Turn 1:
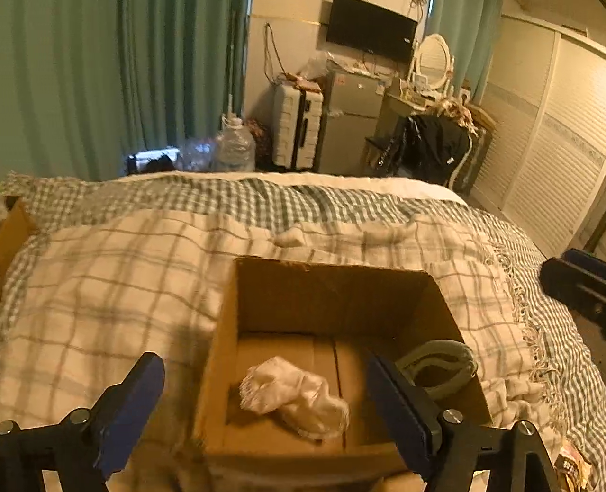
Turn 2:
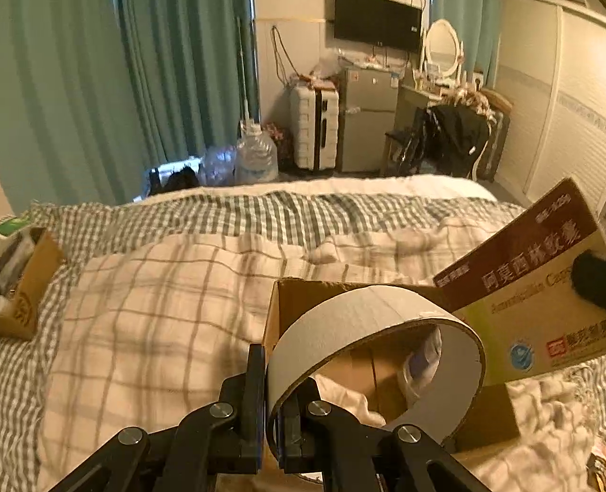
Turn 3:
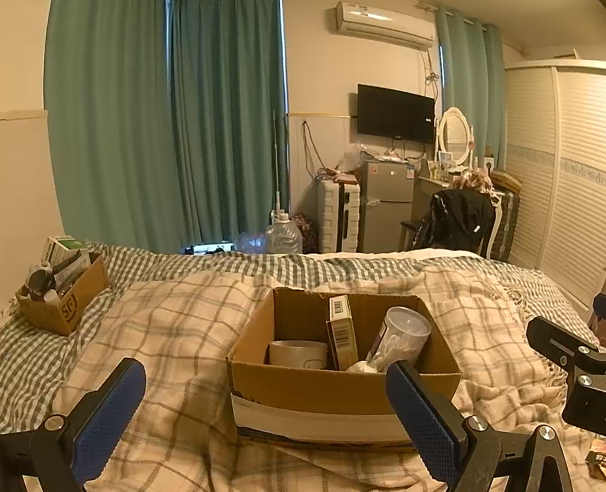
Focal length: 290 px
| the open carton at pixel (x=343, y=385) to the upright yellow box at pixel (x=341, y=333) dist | 0.11 m |
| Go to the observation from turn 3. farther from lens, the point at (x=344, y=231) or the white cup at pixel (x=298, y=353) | the point at (x=344, y=231) |
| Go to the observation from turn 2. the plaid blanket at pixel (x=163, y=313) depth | 0.31 m |
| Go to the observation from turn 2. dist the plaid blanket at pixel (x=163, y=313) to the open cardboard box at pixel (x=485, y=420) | 0.36 m |
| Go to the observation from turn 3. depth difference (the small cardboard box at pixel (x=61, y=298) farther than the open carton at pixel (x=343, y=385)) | 0.22 m |
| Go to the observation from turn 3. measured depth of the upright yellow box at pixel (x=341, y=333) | 0.33 m |
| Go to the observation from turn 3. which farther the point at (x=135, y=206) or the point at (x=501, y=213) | the point at (x=501, y=213) |
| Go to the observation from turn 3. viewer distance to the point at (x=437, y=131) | 2.28 m |
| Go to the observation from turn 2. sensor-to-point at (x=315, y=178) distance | 2.02 m |
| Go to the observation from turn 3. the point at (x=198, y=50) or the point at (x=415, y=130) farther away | the point at (x=415, y=130) |
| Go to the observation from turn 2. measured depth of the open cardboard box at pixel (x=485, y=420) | 0.19 m |
